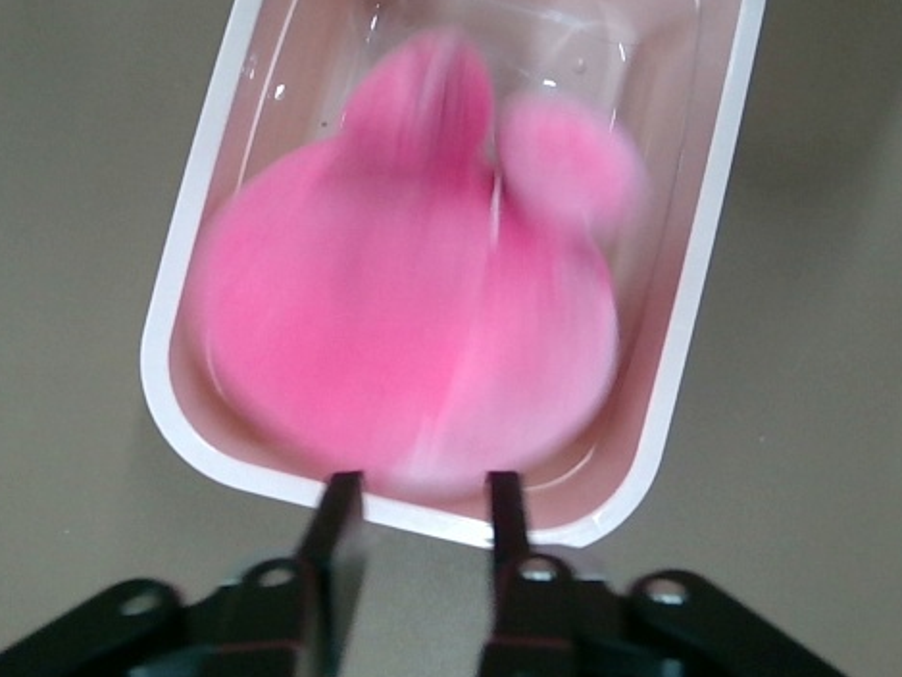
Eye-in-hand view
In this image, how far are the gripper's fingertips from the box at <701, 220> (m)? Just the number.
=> 0.225
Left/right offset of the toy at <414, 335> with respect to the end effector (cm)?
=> left: 1.1
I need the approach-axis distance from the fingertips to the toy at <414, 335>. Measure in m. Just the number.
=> 0.122
